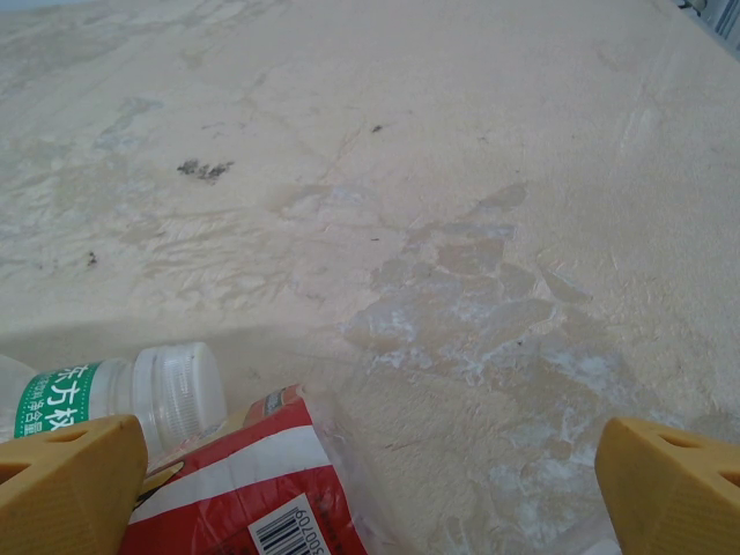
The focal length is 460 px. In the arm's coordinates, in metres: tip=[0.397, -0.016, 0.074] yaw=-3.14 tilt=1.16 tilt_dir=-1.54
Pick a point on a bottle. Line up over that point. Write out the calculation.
Bottle: pixel (170, 387)
Where the gripper would land: (385, 508)
Error right in the image ≈ -0.059 m
Error up in the image ≈ 0.024 m
Image right, in the arm's axes = (cos(yaw), sin(yaw)) = (cos(-3.14), sin(-3.14)) = (-1.000, -0.002)
Image up, in the arm's axes = (-sin(yaw), cos(yaw)) = (0.002, -1.000)
Move = error right × image right + error up × image up = -0.059 × (-1.000, -0.002) + 0.024 × (0.002, -1.000) = (0.059, -0.024) m
New position = tip + move = (0.397, -0.016) + (0.059, -0.024) = (0.456, -0.040) m
Length of the move = √(0.059² + (-0.024)²) = 0.064 m
Lined up before the move (within 0.02 m)? 0.064 ≥ 0.02, so no
